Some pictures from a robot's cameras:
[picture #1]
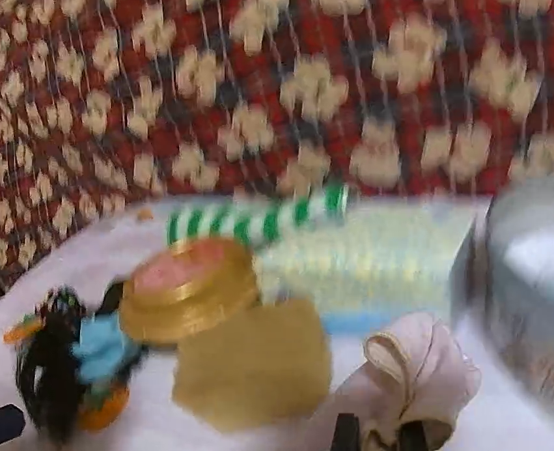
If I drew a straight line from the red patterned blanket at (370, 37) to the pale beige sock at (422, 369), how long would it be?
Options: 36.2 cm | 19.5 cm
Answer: 36.2 cm
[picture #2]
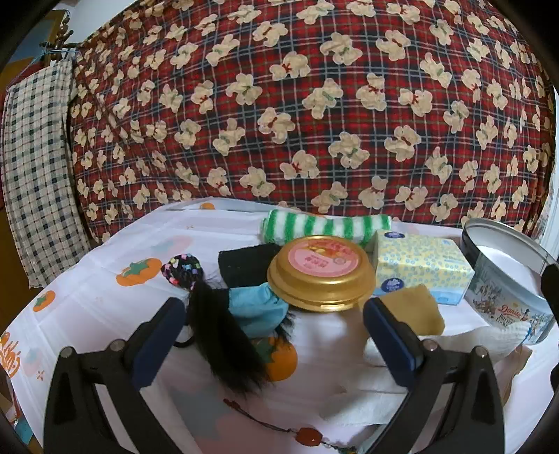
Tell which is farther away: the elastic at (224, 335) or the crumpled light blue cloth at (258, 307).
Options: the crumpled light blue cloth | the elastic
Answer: the crumpled light blue cloth
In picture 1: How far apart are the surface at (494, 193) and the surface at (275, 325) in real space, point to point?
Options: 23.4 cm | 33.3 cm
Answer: 33.3 cm
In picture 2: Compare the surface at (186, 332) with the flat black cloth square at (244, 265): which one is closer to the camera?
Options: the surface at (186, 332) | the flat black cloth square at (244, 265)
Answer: the surface at (186, 332)
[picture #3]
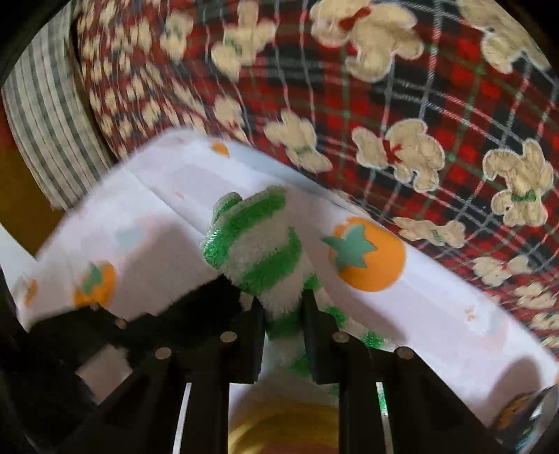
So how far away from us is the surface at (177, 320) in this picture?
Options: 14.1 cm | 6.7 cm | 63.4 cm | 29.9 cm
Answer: 14.1 cm
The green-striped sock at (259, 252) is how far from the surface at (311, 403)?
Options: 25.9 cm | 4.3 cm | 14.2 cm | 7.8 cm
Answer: 14.2 cm
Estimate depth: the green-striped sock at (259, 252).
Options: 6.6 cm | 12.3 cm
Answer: 12.3 cm
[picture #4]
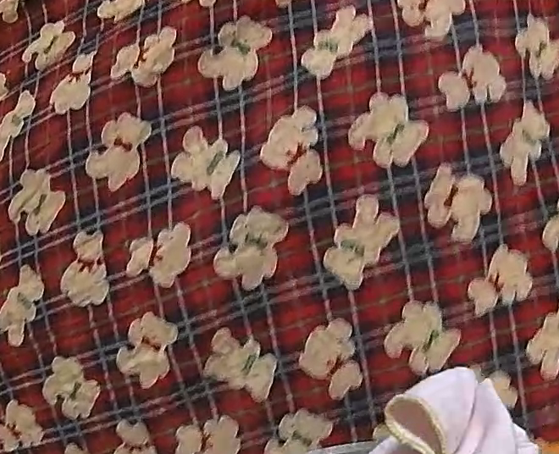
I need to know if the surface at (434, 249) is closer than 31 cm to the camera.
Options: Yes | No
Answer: No
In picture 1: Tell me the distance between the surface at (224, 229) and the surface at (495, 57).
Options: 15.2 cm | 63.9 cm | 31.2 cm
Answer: 31.2 cm
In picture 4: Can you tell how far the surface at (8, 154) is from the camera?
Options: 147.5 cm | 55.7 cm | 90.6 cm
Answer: 55.7 cm
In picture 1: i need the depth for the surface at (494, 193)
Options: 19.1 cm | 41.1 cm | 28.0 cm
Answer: 41.1 cm
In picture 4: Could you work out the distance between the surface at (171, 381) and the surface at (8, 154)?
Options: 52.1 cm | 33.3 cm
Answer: 33.3 cm
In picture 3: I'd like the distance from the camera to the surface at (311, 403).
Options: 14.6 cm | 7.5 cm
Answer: 14.6 cm
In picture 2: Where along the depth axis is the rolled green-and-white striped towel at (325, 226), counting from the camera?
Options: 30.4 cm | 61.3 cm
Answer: 30.4 cm
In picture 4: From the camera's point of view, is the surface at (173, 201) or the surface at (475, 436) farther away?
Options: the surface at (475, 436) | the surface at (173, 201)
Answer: the surface at (173, 201)
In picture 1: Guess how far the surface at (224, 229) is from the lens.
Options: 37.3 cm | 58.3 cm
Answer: 37.3 cm
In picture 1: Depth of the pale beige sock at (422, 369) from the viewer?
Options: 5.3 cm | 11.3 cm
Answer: 11.3 cm
